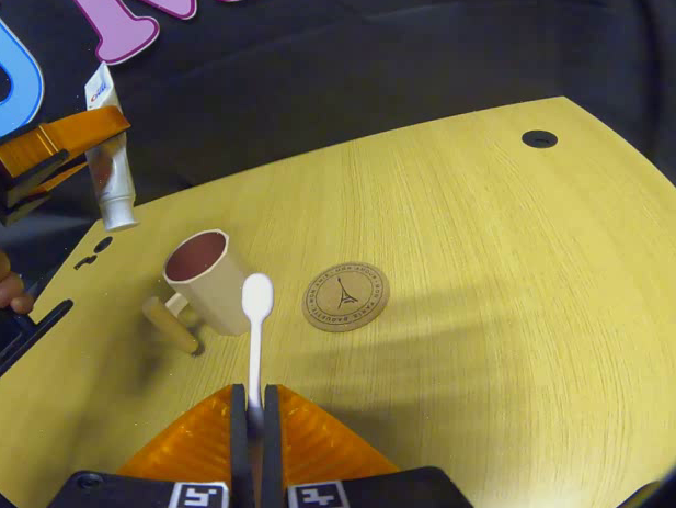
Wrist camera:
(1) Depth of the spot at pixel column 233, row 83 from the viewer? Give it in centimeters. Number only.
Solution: 47.4
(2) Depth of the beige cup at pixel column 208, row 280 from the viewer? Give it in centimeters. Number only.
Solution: 29.8
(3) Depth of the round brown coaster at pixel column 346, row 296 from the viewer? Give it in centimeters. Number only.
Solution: 35.4
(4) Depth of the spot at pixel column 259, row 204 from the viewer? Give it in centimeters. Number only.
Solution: 54.0
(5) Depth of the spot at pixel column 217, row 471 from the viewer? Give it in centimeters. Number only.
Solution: 7.4
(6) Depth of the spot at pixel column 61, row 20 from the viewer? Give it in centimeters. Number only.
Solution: 29.3
